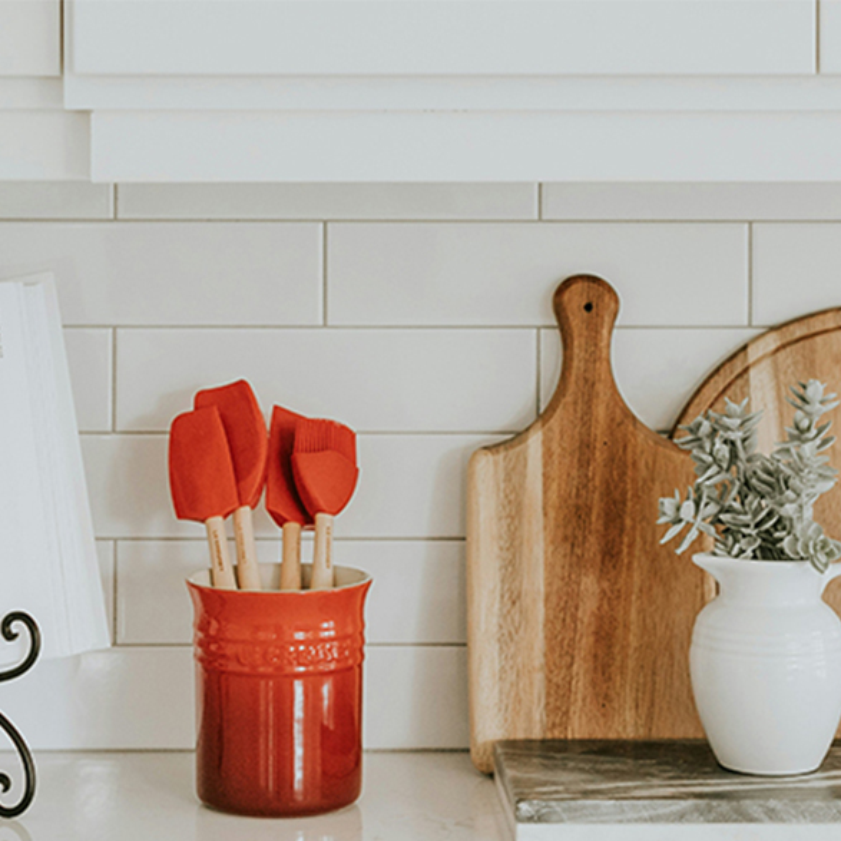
<question>Where along the depth axis is the red ceramic utensil crock seen at (278, 694), counting from the camera? (in feet)</question>
<answer>4.1</answer>
<question>What's the camera's distance to the red silicone spatula seen at (244, 464)? (in feet)</question>
<answer>4.4</answer>
<question>Distance from camera: which is greater, the surface at (417, 146) or the surface at (782, 328)?</question>
<answer>surface at (782, 328)</answer>
